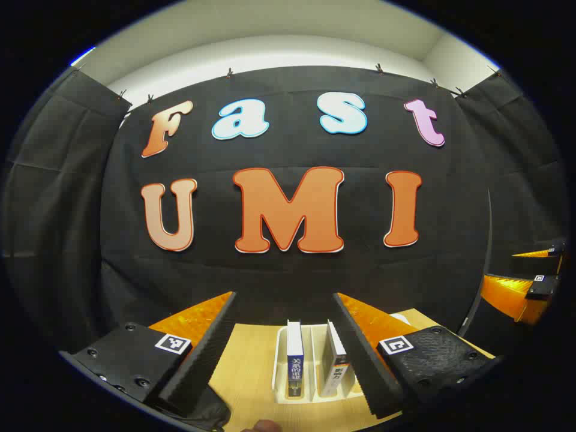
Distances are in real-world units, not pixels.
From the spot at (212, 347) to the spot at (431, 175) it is 907 mm.
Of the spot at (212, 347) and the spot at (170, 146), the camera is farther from the spot at (170, 146).
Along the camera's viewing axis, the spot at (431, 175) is 638 mm out.
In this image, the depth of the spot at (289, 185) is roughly 658 mm.
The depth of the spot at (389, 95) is 637 mm.
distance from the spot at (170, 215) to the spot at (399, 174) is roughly 946 mm
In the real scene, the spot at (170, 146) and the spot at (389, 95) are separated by 1047 mm, point to point.
